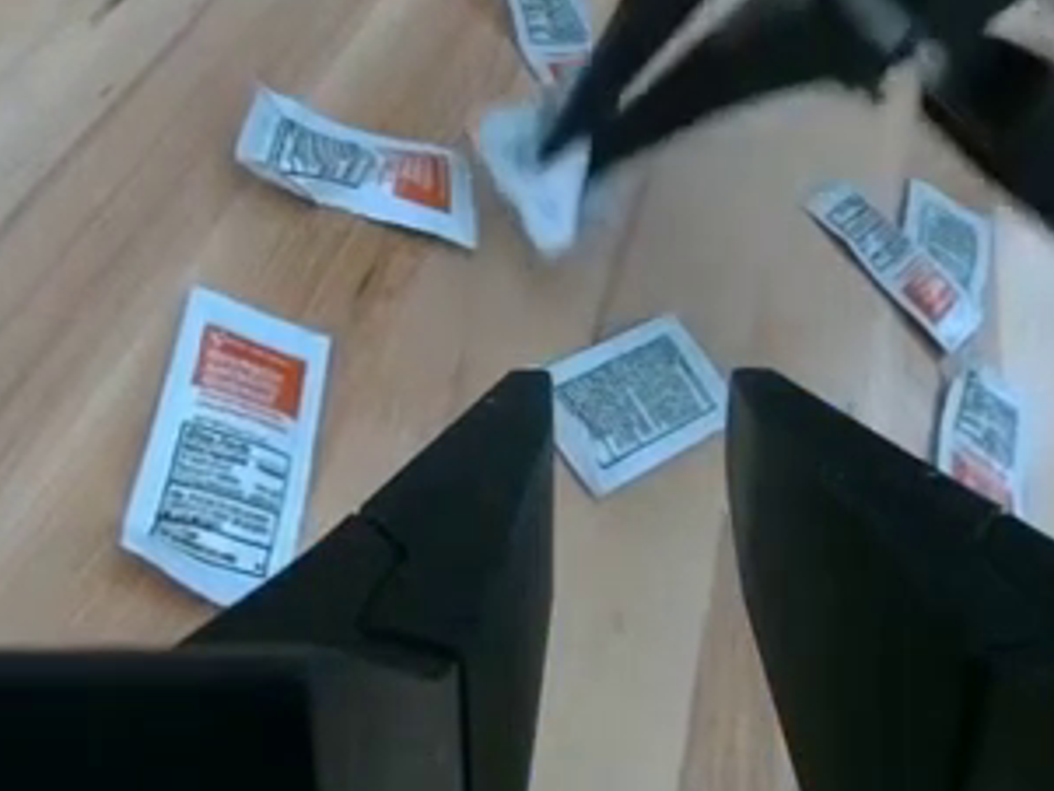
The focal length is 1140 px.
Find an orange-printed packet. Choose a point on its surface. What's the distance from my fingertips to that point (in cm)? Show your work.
Where the fingertips would meet: at (648, 429), depth: about 11.0 cm
Orange-printed packet: at (211, 516), depth: about 20.2 cm
Forward = object depth - fingertip depth = 20.2 - 11.0 = 9.2 cm
Right of the fingertips: about -6.9 cm
Down from the fingertips: about 3.2 cm
Total distance = sqrt(forward^2 + right^2 + down^2) = sqrt(9.2^2 + (-6.9)^2 + 3.2^2) = 11.9 cm
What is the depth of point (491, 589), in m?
0.07
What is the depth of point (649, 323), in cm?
28.9
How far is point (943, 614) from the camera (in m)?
0.06
